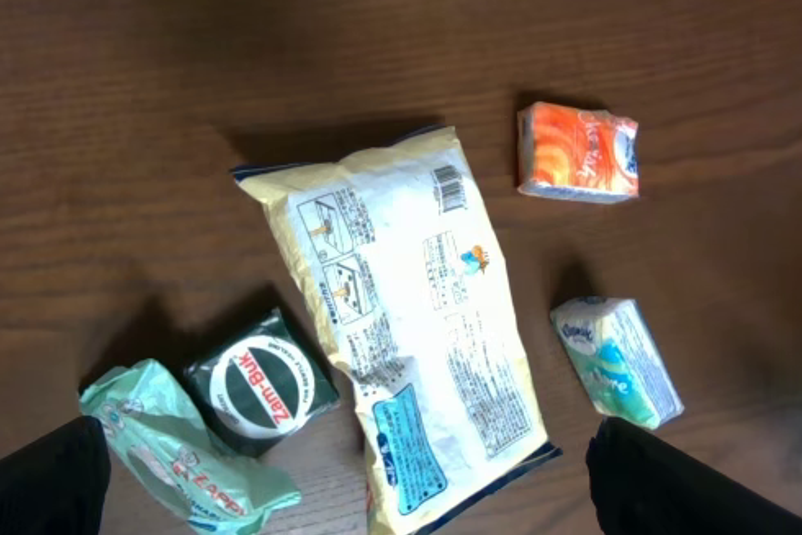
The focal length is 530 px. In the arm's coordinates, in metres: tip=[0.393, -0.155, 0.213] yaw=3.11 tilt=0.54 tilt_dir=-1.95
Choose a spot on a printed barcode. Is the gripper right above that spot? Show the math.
Printed barcode: at (447, 177)
Where the gripper would land: (269, 341)
Gap right in the picture ≈ 0.090 m
Gap up in the picture ≈ 0.089 m
Picture right, in the arm's axes = (cos(yaw), sin(yaw)) = (cos(3.11), sin(3.11)) = (-1.000, 0.032)
Picture up, in the arm's axes = (-sin(yaw), cos(yaw)) = (-0.032, -1.000)
Move = gap right * picture right + gap up * picture up = 0.090 * (-1.000, 0.032) + 0.089 * (-0.032, -1.000) = (-0.093, -0.086) m
Target = tip + move = (0.393, -0.155) + (-0.093, -0.086) = (0.300, -0.241) m
Length of the move = sqrt((-0.093)^2 + (-0.086)^2) = 0.127 m
Lined up (within 0.02 m)? 0.127 >= 0.02, so no
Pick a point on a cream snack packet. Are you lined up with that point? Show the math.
Cream snack packet: at (378, 221)
Where the gripper would land: (269, 341)
Gap right in the picture ≈ 0.050 m
Gap up in the picture ≈ 0.063 m
Picture right, in the arm's axes = (cos(yaw), sin(yaw)) = (cos(3.11), sin(3.11)) = (-1.000, 0.032)
Picture up, in the arm's axes = (-sin(yaw), cos(yaw)) = (-0.032, -1.000)
Move = gap right * picture right + gap up * picture up = 0.050 * (-1.000, 0.032) + 0.063 * (-0.032, -1.000) = (-0.052, -0.061) m
Target = tip + move = (0.393, -0.155) + (-0.052, -0.061) = (0.341, -0.216) m
Length of the move = sqrt((-0.052)^2 + (-0.061)^2) = 0.080 m
Lined up (within 0.02 m)? 0.080 >= 0.02, so no
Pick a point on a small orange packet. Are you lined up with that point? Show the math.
Small orange packet: at (578, 162)
Where the gripper would land: (269, 341)
Gap right in the picture ≈ 0.178 m
Gap up in the picture ≈ 0.105 m
Picture right, in the arm's axes = (cos(yaw), sin(yaw)) = (cos(3.11), sin(3.11)) = (-1.000, 0.032)
Picture up, in the arm's axes = (-sin(yaw), cos(yaw)) = (-0.032, -1.000)
Move = gap right * picture right + gap up * picture up = 0.178 * (-1.000, 0.032) + 0.105 * (-0.032, -1.000) = (-0.181, -0.099) m
Target = tip + move = (0.393, -0.155) + (-0.181, -0.099) = (0.212, -0.254) m
Length of the move = sqrt((-0.181)^2 + (-0.099)^2) = 0.206 m
Lined up (within 0.02 m)? 0.206 >= 0.02, so no
